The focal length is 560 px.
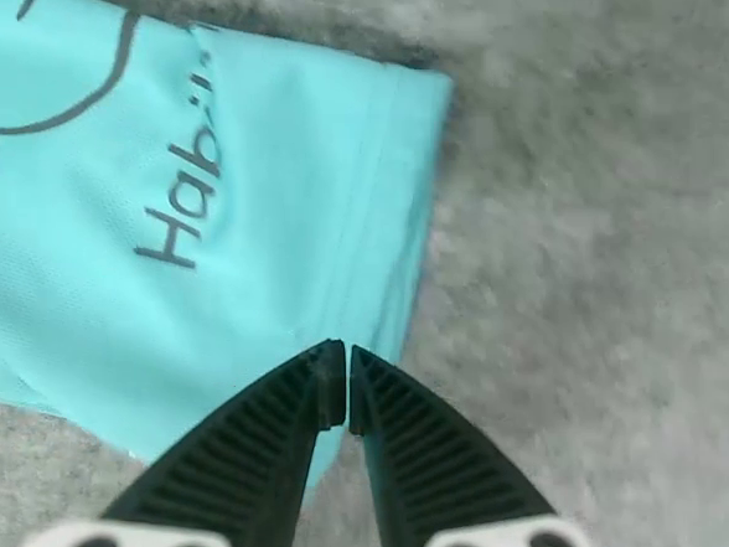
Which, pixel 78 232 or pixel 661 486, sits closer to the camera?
pixel 78 232

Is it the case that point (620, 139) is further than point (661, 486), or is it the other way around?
point (661, 486)

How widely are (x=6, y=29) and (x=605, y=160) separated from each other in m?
0.17

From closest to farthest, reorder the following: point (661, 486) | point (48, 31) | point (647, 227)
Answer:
point (48, 31) < point (647, 227) < point (661, 486)

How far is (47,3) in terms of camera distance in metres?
0.15

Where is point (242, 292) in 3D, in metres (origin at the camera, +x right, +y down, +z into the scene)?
(-0.038, 0.006, 0.175)

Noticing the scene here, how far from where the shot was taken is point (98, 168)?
6.48 inches

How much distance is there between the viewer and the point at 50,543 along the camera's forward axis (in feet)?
0.23

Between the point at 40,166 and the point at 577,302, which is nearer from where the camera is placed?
the point at 40,166

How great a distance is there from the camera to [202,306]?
178 millimetres

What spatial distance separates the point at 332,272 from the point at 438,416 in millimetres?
75

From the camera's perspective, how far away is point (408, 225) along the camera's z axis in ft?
0.54

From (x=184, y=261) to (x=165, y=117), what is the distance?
4.2 cm

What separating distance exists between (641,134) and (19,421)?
0.24 m

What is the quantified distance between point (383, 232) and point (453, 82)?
0.05 m

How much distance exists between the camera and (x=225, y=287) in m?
0.17

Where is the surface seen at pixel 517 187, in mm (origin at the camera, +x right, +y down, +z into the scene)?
(48, -27, 174)

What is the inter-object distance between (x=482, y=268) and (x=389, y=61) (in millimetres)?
72

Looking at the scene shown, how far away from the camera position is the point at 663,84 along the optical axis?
162mm

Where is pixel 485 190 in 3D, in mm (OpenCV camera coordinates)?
(38, -26, 175)

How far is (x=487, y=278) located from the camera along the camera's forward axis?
18.6cm

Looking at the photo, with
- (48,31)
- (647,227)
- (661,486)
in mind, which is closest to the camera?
(48,31)

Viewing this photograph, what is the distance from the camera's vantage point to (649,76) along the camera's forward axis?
0.16m
